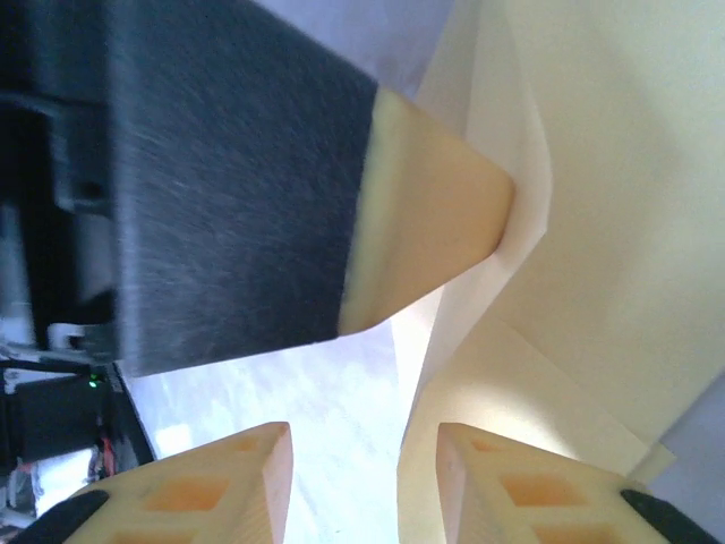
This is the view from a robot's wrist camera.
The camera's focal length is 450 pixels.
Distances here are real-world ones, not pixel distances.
[request] How far is it from the spot at [500, 415] over to the spot at [597, 146]?
[reply] Approx. 6.7 centimeters
[request] Are the camera and the spot at [591, 247] separated by more than 6 centimeters?
[reply] Yes
[request] At what distance from the camera does the spot at [594, 280] appear?
[reply] Approx. 9.5 centimeters
[request] How far off is the spot at [597, 146] from whoever took this picture?
[reply] Approx. 9.3 centimeters
[request] What's the z-distance of the spot at [387, 326] from the camera?
[reply] Approx. 14.1 centimeters
[request] Is the spot at [586, 27] less than 4 centimeters from the camera?
[reply] No
